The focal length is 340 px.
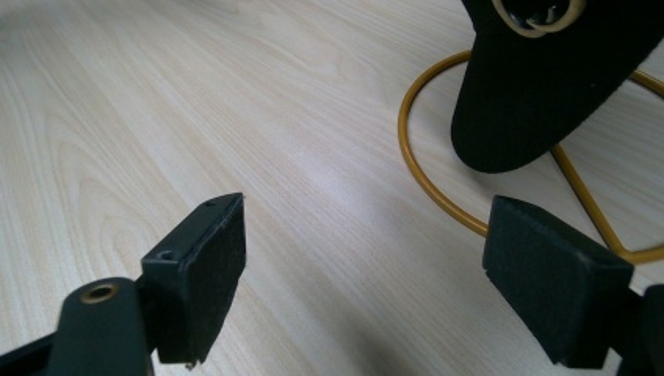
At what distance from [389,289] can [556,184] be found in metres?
0.10

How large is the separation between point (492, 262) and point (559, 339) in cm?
2.8

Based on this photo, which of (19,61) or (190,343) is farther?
(19,61)

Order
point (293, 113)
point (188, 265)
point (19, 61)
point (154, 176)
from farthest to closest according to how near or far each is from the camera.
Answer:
point (19, 61), point (293, 113), point (154, 176), point (188, 265)

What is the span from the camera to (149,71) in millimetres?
255

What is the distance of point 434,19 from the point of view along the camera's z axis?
0.27 m

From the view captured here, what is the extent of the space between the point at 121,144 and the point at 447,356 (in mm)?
212

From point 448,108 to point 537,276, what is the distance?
149 millimetres

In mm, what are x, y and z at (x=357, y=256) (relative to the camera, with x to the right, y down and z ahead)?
(12, 31, 156)

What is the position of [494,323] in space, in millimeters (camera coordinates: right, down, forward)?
(65, 54, 135)

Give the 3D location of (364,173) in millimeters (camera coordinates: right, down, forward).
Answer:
(18, -8, 184)

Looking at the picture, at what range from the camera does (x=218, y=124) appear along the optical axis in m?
0.21

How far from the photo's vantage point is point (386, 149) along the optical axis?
192 millimetres

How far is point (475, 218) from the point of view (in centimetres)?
15.9

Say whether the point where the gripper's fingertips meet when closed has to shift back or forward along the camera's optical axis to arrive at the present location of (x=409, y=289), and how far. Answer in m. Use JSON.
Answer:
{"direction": "forward", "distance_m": 0.033}

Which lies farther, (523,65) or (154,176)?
(154,176)

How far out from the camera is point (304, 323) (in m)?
0.14

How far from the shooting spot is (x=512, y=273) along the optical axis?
0.284 ft

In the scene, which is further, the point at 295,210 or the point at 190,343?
the point at 295,210

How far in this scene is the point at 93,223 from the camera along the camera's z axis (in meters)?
0.18

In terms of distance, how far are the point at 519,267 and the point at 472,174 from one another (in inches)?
3.96

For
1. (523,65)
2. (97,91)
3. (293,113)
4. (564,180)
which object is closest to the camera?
(523,65)

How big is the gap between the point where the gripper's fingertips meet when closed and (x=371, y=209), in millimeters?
59

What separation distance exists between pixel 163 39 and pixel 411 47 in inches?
7.90

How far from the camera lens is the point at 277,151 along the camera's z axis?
0.20 meters

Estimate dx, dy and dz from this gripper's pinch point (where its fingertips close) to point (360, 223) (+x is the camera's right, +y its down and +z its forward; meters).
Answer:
(0.006, 0.011, 0.054)

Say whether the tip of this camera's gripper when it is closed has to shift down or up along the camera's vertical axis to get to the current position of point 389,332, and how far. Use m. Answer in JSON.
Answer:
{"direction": "down", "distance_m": 0.052}
